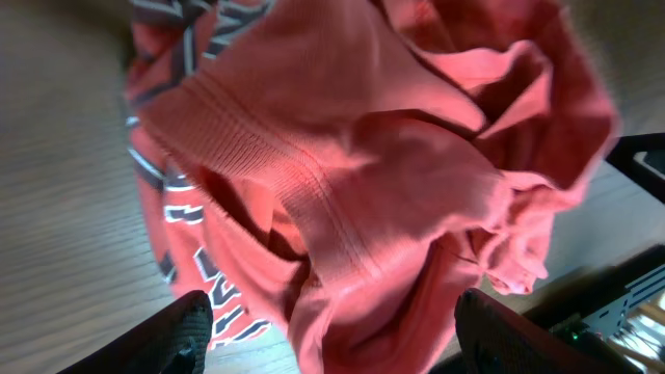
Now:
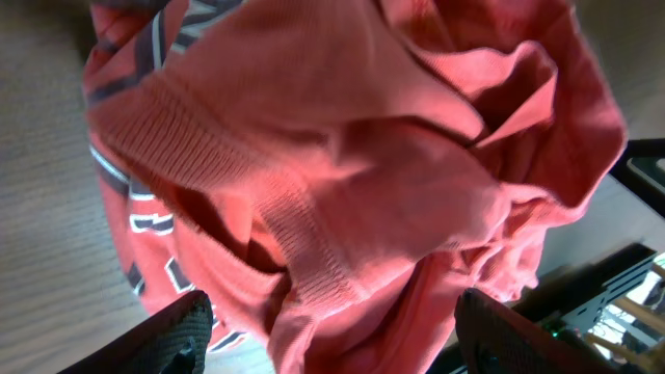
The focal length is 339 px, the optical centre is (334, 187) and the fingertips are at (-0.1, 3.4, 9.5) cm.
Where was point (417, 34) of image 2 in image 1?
[419, 37]
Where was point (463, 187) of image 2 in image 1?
[466, 175]
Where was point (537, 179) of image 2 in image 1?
[537, 167]
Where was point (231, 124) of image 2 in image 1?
[257, 116]
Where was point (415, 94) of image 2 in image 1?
[418, 90]
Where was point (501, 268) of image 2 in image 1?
[508, 256]
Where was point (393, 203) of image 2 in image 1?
[400, 189]
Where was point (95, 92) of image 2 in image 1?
[136, 98]
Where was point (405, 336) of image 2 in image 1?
[418, 324]
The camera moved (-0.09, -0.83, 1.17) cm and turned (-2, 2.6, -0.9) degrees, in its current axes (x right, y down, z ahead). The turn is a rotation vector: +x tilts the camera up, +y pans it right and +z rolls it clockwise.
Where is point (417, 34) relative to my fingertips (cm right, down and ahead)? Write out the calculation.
Match in image 1: (419, 37)
Lens distortion: small, but the parallax is too slight for a reliable depth
Depth by eye ≈ 11.5 cm
Right of the camera = (x - centre x) × depth / focal length = (417 - 334) × 11.5 / 339 = 2.8 cm
Down from the camera = (y - centre y) × depth / focal length = (34 - 187) × 11.5 / 339 = -5.2 cm
From the fingertips = (right, down, depth) - fingertips = (2.8, -5.2, 11.5) - (-0.1, 3.4, 9.5) = (2.9, -8.6, 2.0) cm
Between the fingers? no
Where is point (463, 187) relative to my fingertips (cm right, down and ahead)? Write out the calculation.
Match in image 1: (466, 175)
Lens distortion: small
Without the rotation = (466, 175) rotated by (2, -2.6, 0.9) degrees = (449, 165)
Disparity in y = 165 - 187 = -22 px
Pixels from centre = 165 - 187 = -22 px
Depth = (focal length × move down - pixels from centre × move ahead) / disparity = (339 × (-0.83) - (-22) × 1.17) / (-22) = (-281.37 - (-25.74)) / (-22) = -255.63 / (-22) = 11.6 cm
Right of the camera = (x - centre x) × depth / focal length = (463 - 334) × 11.6 / 339 = 4.4 cm
Down from the camera = (y - centre y) × depth / focal length = (187 - 187) × 11.6 / 339 = 0.0 cm
From the fingertips = (right, down, depth) - fingertips = (4.4, 0.0, 11.6) - (-0.1, 3.4, 9.5) = (4.5, -3.4, 2.1) cm
Between the fingers? no
